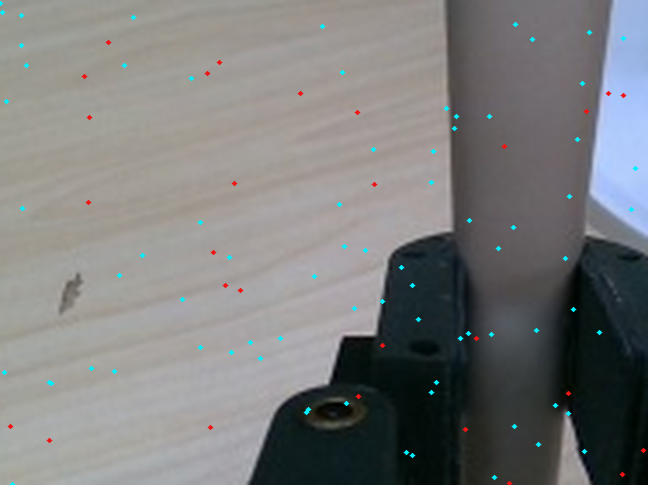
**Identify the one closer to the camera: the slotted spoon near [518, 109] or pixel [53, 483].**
The closer one is the slotted spoon near [518, 109].

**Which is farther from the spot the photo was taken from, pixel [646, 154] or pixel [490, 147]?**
That would be pixel [646, 154].

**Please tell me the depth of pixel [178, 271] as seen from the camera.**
Approximately 27.0cm.

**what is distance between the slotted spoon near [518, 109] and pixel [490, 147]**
~0.6cm

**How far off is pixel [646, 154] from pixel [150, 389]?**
~19.3cm

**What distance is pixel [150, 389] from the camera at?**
That's 24.3cm.

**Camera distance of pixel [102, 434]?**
Around 23.6cm.

